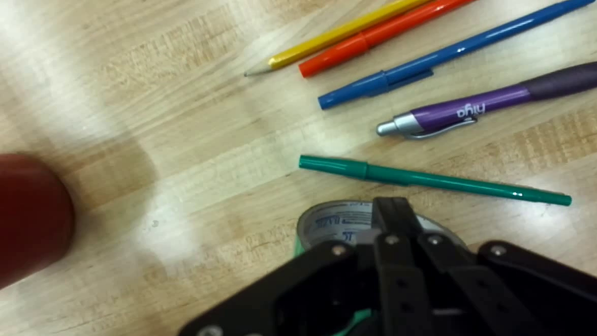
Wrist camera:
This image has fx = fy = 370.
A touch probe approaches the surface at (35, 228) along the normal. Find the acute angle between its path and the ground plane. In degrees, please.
3°
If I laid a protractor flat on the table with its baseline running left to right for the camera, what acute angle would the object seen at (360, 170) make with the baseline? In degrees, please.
8°
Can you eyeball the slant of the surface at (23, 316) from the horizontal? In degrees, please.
0°
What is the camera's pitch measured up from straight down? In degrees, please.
12°
